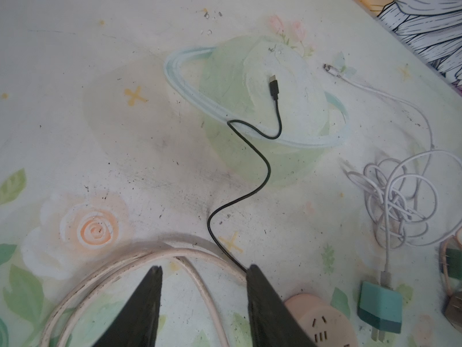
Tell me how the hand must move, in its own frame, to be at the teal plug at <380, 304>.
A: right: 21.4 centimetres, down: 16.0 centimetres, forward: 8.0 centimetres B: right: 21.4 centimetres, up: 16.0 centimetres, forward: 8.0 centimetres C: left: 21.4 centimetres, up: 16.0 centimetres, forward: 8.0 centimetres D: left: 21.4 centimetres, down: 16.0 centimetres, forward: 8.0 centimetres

A

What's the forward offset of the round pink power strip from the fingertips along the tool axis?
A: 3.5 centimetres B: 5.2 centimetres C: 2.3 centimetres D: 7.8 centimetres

B

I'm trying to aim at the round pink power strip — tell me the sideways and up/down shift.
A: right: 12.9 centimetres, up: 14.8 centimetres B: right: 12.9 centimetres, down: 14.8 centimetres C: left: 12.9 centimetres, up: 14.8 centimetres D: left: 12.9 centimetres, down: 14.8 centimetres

B

